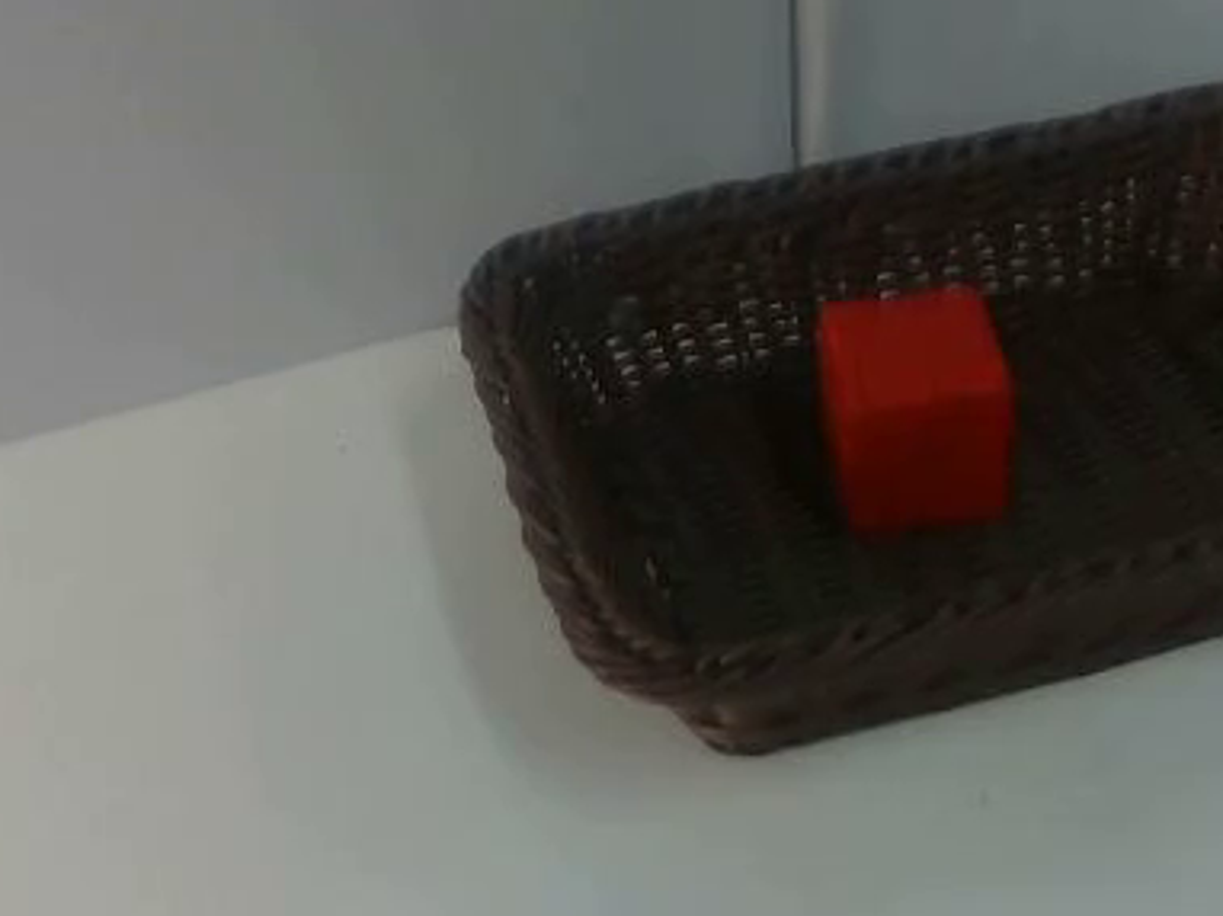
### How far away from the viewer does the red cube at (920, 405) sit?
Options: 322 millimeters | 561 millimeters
561 millimeters

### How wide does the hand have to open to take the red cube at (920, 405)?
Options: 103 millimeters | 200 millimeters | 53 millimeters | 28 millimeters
53 millimeters

